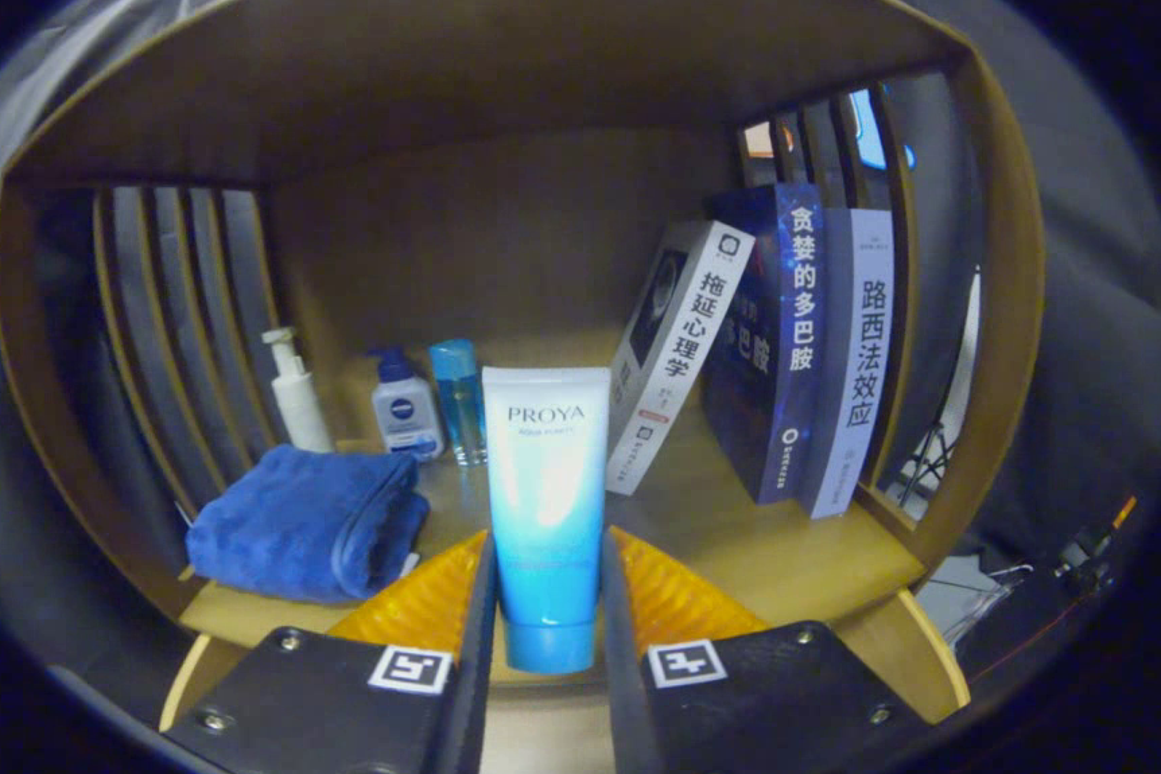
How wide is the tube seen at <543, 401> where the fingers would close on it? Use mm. About 33mm.
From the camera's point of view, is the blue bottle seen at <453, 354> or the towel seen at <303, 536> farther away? The more distant is the blue bottle.
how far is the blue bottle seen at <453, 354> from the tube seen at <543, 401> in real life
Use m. Somewhere around 0.272m.
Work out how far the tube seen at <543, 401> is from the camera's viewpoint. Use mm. About 122mm.
